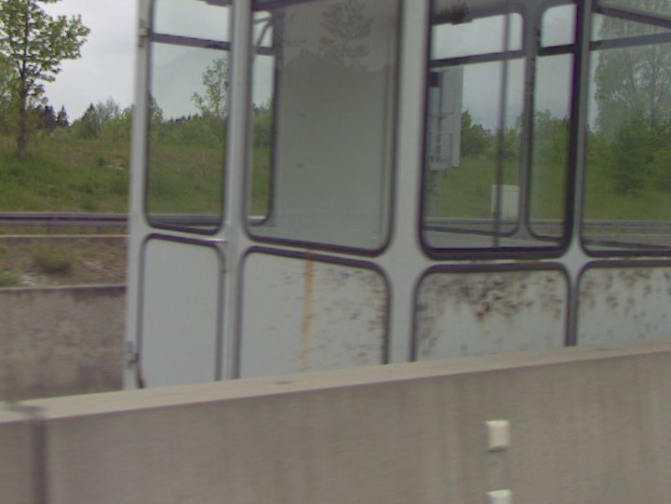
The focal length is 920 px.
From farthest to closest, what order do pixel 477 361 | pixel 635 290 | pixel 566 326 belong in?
pixel 635 290 > pixel 566 326 > pixel 477 361

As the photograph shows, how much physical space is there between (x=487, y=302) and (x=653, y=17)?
1720 mm

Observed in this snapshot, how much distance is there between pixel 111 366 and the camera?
21.6ft

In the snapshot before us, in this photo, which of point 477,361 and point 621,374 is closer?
point 477,361

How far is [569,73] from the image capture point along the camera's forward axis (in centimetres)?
448

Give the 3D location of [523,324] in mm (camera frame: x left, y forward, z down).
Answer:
(-802, 4384, 304)

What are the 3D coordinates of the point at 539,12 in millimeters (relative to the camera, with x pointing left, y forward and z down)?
(-1220, 6023, -1426)

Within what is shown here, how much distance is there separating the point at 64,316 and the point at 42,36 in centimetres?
2560

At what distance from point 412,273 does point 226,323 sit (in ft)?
4.00

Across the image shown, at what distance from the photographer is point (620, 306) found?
4860mm

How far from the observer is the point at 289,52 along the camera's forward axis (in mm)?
6129

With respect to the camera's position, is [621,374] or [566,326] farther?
[566,326]

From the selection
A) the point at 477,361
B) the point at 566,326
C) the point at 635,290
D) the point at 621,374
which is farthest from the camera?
the point at 635,290

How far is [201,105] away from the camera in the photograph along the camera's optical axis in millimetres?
55767

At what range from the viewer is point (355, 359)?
4.01 m

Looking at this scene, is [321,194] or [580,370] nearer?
[580,370]

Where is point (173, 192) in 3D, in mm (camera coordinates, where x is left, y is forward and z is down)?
(5411, 30373, -1897)

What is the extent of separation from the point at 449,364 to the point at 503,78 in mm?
1185

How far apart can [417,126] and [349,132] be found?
2.76 metres

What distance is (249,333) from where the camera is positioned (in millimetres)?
4556

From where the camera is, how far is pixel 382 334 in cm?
393

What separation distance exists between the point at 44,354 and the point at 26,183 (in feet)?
75.5

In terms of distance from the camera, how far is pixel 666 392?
4.23 meters
